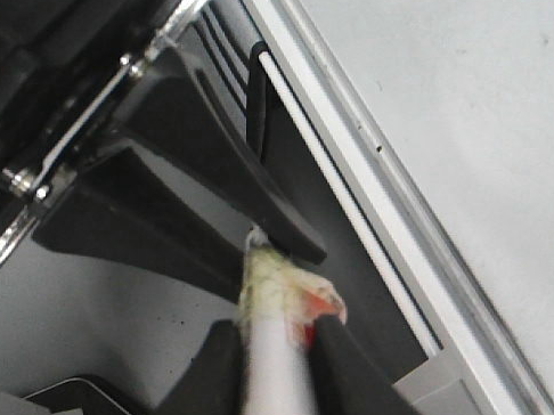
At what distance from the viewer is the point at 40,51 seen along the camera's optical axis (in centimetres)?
12.2

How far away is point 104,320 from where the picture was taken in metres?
1.15

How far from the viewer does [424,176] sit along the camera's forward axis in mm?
307

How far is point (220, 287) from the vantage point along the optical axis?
0.528 feet

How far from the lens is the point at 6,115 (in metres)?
0.12

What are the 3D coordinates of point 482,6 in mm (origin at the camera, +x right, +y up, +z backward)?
(81, 79, -221)

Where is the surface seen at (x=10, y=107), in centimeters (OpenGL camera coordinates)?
(-5.8, 2.2, -12.3)

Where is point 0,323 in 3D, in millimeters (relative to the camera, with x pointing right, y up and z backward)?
(-552, -231, -1125)

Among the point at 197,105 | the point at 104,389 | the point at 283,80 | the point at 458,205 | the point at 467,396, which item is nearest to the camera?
the point at 197,105

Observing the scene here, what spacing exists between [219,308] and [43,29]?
109.0 cm

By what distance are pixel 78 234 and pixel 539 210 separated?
7.12 inches

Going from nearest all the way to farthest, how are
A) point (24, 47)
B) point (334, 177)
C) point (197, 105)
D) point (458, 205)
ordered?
point (24, 47)
point (197, 105)
point (458, 205)
point (334, 177)

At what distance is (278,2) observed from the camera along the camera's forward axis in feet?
1.41

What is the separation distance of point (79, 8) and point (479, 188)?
7.86 inches

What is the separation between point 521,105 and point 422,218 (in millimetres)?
112

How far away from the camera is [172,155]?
0.475 feet

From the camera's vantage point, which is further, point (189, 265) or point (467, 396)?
point (467, 396)

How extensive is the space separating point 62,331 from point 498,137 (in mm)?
1069

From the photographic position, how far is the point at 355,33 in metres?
0.33

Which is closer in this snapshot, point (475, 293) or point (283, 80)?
point (475, 293)

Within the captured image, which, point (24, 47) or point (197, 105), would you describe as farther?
point (197, 105)

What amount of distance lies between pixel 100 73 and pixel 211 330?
6.9cm

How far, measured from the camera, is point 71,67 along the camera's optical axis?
0.411 feet
